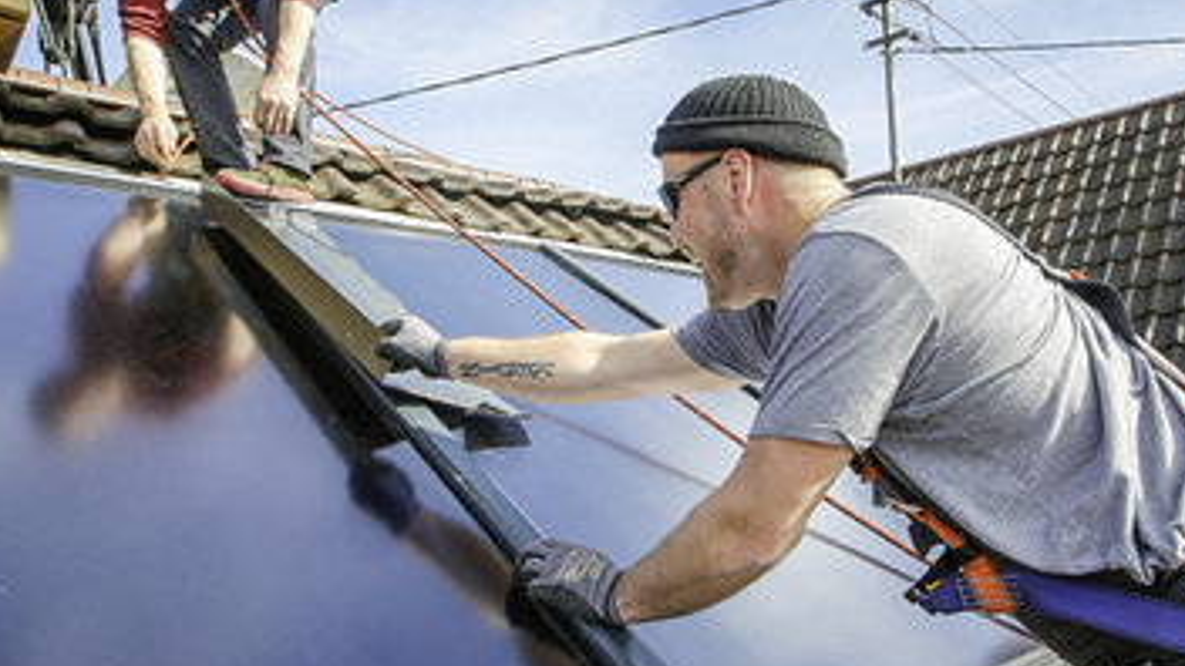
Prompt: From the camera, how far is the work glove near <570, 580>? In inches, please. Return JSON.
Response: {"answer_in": 53.7}

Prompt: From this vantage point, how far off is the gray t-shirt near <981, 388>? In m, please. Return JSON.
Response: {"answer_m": 1.315}

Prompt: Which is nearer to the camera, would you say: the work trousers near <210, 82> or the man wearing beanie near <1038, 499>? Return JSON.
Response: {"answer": "man wearing beanie"}

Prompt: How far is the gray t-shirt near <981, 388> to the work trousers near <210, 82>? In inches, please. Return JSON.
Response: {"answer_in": 84.4}

